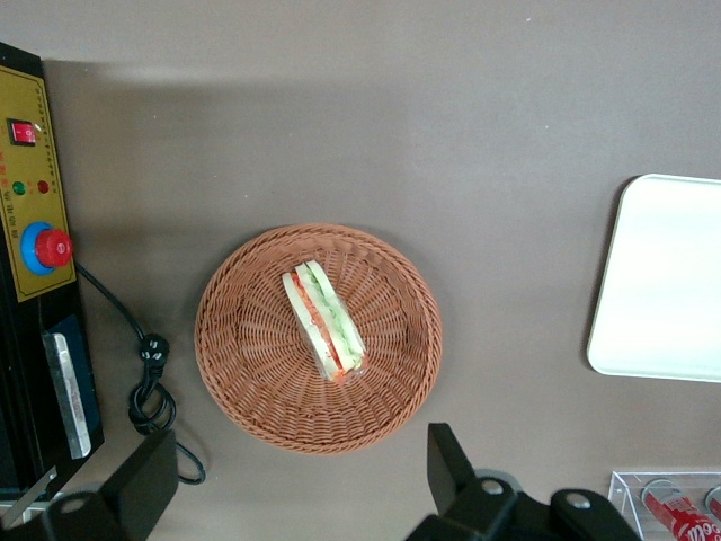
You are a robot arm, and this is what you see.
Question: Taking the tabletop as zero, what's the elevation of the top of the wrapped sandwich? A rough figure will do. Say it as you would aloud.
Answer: twelve centimetres

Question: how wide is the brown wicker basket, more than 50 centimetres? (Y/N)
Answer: N

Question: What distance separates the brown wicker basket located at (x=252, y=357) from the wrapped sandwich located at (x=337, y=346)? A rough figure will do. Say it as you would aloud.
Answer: sixteen centimetres

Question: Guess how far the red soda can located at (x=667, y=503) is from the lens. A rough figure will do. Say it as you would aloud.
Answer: sixty-one centimetres

